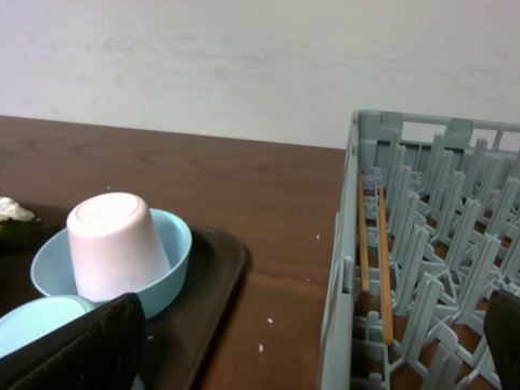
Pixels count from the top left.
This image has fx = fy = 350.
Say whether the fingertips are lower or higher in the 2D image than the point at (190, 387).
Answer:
In the 2D image, the fingertips appear higher than the point at (190, 387).
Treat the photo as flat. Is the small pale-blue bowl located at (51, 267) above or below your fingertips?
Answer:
In the photo, the small pale-blue bowl located at (51, 267) is above the fingertips.
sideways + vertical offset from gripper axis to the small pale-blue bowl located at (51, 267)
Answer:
Go 0.204 m to the left and 0.097 m down.
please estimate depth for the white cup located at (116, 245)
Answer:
Depth: 0.249 m.
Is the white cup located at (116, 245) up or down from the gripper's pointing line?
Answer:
In the end effector's frame, the vertical direction toward the white cup located at (116, 245) is down.
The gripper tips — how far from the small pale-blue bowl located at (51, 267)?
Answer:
approx 0.273 m
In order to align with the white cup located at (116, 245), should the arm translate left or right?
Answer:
Left!
